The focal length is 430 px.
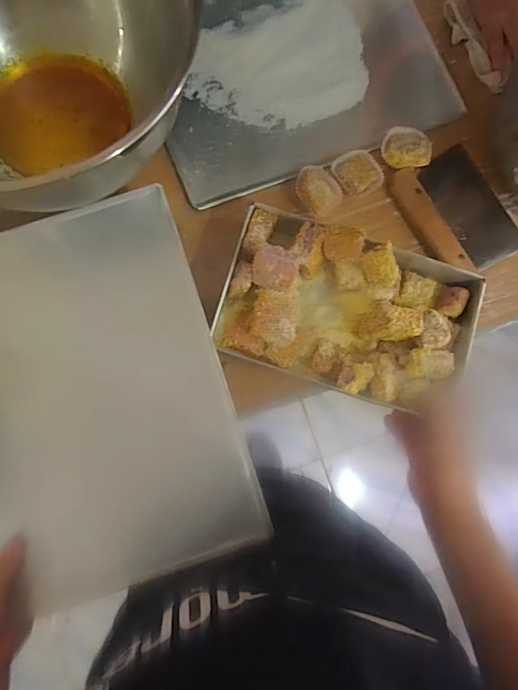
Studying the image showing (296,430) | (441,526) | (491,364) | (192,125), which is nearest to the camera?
(441,526)

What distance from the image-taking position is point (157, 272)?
0.432m

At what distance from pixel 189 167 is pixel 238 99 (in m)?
0.110

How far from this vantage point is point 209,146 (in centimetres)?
50.0

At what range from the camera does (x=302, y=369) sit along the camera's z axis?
470 millimetres

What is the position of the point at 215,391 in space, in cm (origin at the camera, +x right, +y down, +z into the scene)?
(-4.2, 4.5, 41.9)

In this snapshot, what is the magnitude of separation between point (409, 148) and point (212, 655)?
0.515 meters

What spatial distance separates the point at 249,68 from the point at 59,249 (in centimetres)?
31.4

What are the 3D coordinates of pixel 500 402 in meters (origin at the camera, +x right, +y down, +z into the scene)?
(0.892, 0.211, 1.613)

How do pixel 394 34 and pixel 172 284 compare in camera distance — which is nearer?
pixel 172 284

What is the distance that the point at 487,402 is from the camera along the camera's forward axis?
63.87 inches

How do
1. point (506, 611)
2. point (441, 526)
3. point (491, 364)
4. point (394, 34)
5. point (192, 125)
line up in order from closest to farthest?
point (506, 611), point (441, 526), point (192, 125), point (394, 34), point (491, 364)

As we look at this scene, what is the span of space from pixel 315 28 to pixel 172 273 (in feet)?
1.216

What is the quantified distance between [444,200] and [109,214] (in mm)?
477

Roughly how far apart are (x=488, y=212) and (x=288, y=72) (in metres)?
0.323

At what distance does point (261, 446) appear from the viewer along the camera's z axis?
1297 mm

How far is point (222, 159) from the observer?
50.1cm

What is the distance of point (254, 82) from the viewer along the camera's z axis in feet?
1.703

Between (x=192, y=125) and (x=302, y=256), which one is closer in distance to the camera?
(x=302, y=256)

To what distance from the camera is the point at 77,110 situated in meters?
0.493

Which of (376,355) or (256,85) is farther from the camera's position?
(256,85)

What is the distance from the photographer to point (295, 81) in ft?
1.713

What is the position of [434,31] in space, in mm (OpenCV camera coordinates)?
(227, -406, 562)
